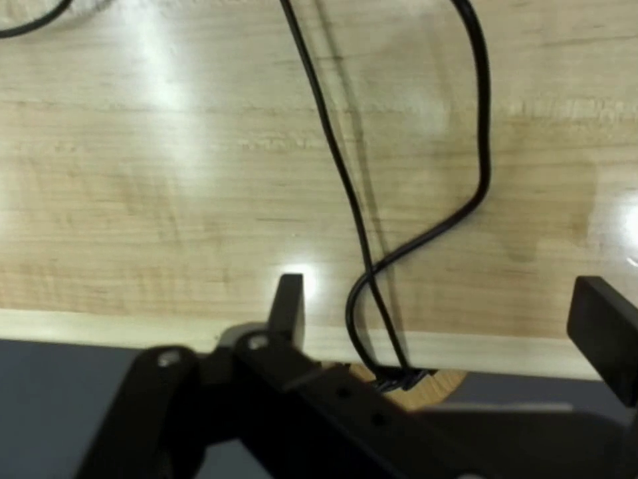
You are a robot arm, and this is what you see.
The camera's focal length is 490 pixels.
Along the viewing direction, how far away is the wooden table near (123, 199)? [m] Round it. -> 0.22 meters.
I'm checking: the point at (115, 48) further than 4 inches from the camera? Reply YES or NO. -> YES.
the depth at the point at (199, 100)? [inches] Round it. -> 8 inches.
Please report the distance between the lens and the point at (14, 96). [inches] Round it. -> 8 inches.
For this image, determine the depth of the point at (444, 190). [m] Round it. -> 0.18 meters.
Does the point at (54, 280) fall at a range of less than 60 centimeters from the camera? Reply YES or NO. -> YES.
